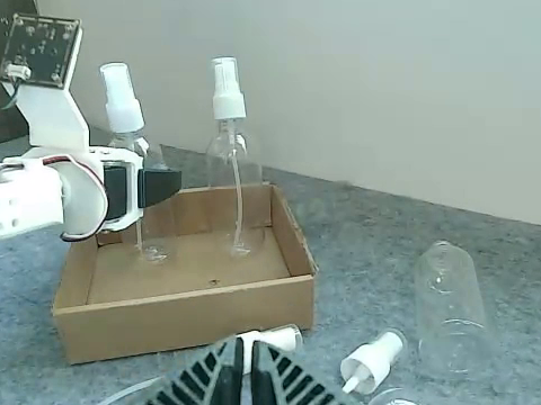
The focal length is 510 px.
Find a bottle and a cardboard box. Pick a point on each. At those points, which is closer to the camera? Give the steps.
Bottle: at (232, 164), depth ≈ 36.7 cm
Cardboard box: at (123, 305), depth ≈ 28.7 cm
Depths: 28.7 < 36.7
Closer: cardboard box
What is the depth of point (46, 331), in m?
0.332
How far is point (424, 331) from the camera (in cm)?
31.7
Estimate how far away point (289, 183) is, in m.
0.521
